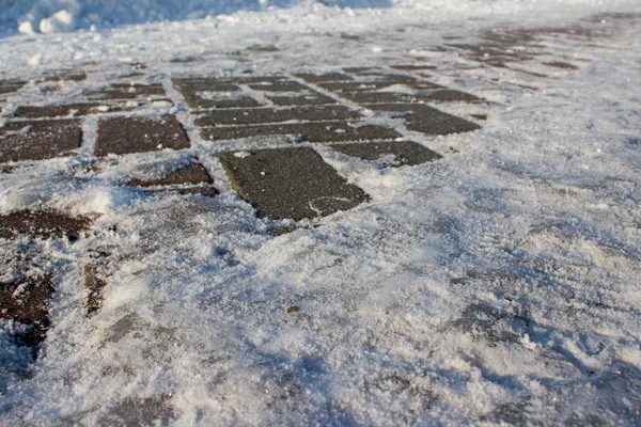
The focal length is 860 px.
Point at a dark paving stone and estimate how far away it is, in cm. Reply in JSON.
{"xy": [303, 132], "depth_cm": 84.4}
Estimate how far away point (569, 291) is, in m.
0.57
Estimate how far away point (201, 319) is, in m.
0.54
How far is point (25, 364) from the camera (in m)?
0.52
